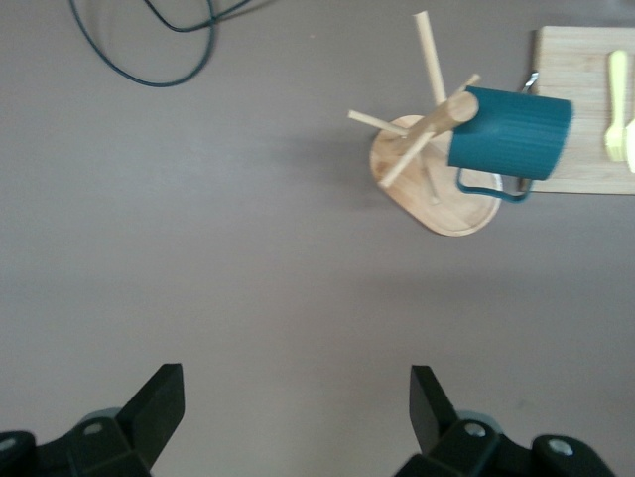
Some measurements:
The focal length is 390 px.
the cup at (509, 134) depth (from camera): 34.7 cm
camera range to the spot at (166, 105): 59.5 cm
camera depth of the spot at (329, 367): 64.4 cm
